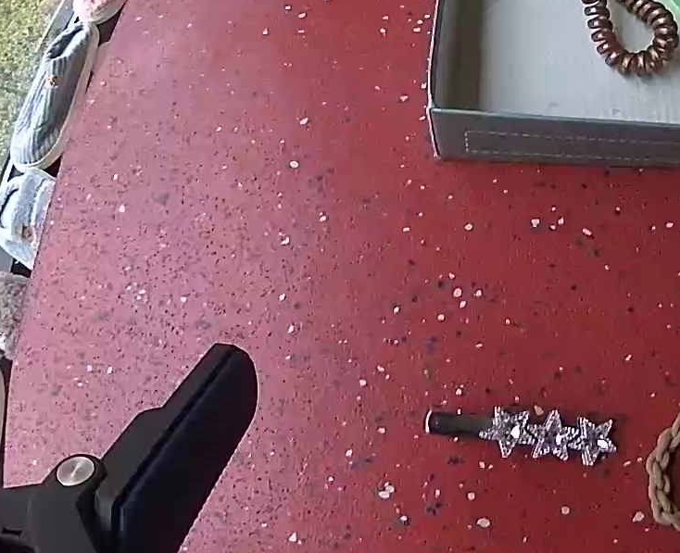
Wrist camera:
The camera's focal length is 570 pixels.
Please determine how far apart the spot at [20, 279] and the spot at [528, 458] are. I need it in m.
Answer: About 0.676 m, straight-line.
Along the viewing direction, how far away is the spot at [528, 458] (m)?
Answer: Close to 0.178 m.
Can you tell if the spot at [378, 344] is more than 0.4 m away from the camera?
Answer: No.
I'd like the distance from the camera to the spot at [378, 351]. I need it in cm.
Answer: 20.2 cm from the camera.
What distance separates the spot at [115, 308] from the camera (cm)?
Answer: 23.3 cm, roughly.
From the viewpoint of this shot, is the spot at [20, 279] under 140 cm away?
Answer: Yes.
